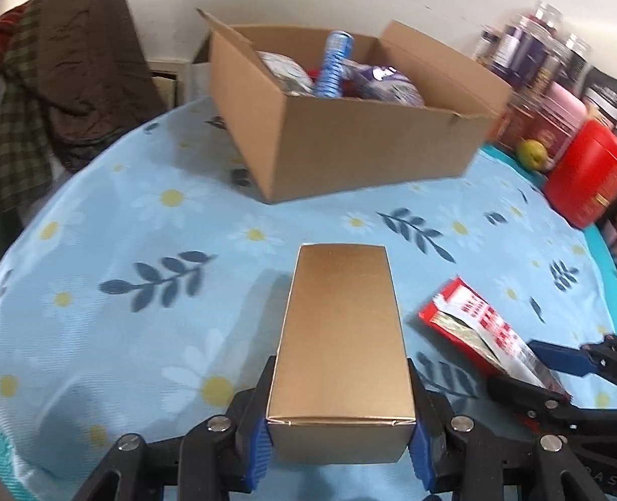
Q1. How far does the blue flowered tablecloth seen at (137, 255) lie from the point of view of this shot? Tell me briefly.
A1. Approximately 168 mm.

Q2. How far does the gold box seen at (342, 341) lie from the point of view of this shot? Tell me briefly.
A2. Approximately 100 mm.

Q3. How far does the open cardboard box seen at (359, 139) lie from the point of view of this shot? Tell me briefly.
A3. Approximately 204 mm.

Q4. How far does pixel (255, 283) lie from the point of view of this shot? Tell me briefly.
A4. Approximately 174 mm.

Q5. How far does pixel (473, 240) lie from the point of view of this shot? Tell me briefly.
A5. Approximately 243 mm.

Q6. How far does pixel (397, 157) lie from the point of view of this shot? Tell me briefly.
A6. Approximately 236 mm.

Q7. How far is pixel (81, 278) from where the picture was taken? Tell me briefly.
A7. About 144 mm from the camera.

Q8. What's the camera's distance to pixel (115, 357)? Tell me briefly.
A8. About 127 mm from the camera.

